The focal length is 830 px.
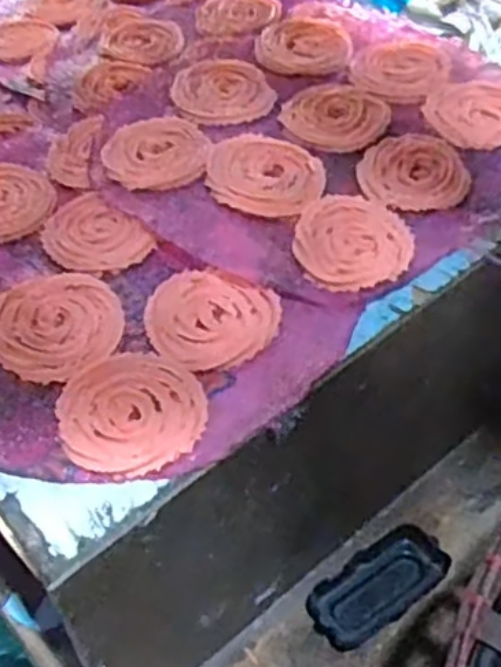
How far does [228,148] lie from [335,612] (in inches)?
14.17

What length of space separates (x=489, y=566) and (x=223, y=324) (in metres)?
0.210

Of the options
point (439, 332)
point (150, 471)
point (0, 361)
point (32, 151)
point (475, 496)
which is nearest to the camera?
point (150, 471)

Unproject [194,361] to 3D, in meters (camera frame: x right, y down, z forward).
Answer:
(-0.035, 0.017, 0.514)

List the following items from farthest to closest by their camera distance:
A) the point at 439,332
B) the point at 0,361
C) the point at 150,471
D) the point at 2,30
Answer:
the point at 2,30
the point at 439,332
the point at 0,361
the point at 150,471

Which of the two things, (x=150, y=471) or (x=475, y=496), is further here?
(x=475, y=496)

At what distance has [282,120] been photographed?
2.176 feet

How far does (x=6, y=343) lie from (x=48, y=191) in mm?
155

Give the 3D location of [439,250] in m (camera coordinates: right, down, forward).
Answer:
(0.129, -0.057, 0.575)

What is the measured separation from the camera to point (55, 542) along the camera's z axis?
17.34 inches

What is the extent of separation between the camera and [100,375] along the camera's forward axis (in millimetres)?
506

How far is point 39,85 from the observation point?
72.1 cm

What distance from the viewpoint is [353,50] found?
2.353 ft

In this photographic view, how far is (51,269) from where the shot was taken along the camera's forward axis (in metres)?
0.565

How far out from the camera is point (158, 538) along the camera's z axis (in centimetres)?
46.9

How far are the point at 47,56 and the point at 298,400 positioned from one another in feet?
1.468

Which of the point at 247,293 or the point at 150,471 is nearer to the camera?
the point at 150,471

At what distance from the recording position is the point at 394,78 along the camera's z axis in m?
0.687

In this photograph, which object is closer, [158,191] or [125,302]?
[125,302]

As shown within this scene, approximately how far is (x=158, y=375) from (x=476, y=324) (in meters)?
0.246

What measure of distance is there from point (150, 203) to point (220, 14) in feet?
0.930

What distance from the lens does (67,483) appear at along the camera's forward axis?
0.459 metres

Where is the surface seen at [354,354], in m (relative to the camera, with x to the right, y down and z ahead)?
(0.064, 0.013, 0.522)
